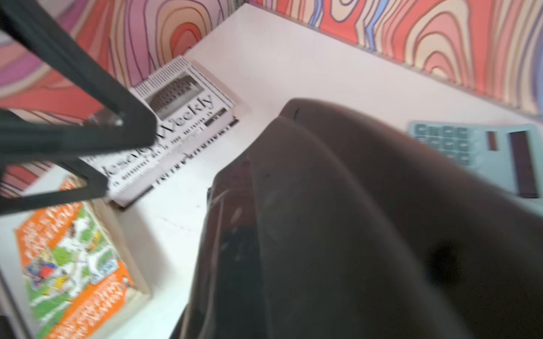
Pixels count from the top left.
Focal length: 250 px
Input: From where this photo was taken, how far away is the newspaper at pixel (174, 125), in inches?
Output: 16.0 inches
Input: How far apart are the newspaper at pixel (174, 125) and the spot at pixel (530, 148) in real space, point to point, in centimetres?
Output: 50.3 centimetres
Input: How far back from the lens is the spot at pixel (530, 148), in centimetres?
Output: 37.3 centimetres
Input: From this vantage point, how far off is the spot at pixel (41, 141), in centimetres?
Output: 7.4 centimetres
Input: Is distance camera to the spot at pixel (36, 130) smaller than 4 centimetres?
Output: nope
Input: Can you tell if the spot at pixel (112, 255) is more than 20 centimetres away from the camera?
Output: yep
